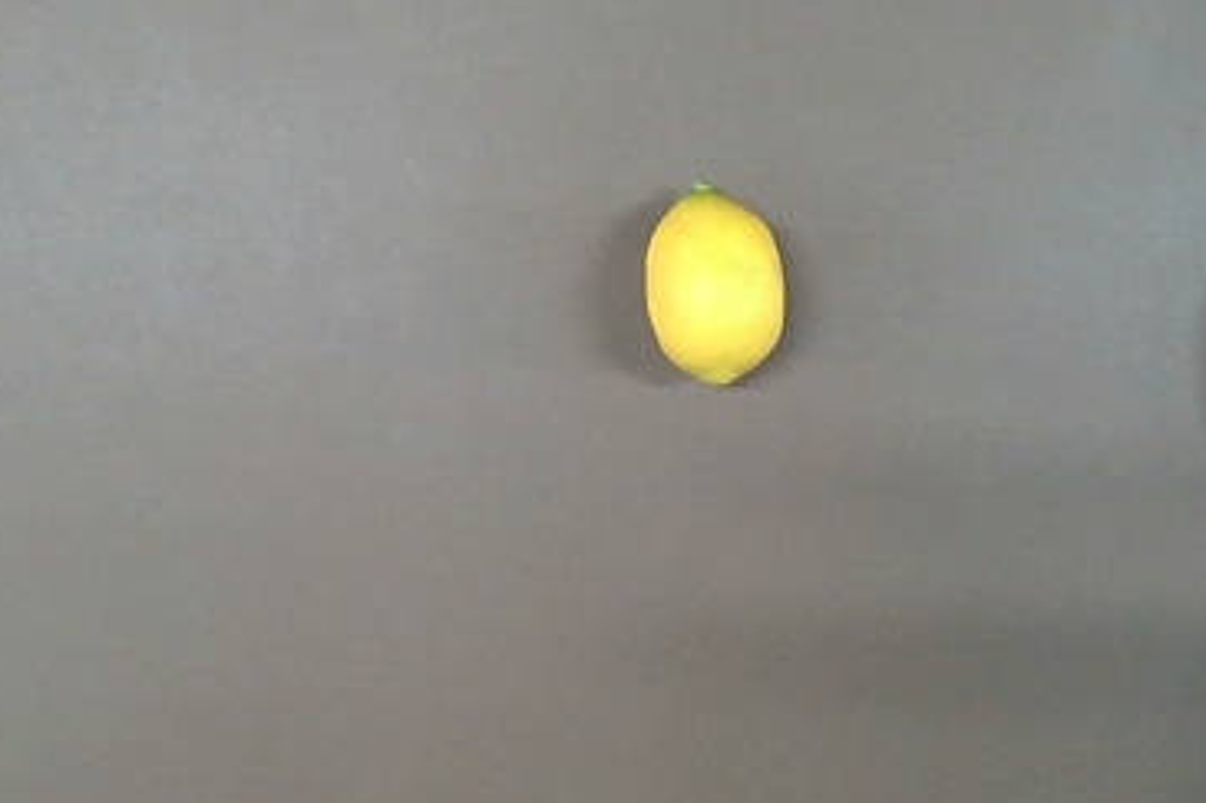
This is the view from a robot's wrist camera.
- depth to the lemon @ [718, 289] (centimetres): 57.3
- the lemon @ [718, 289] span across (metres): 0.059
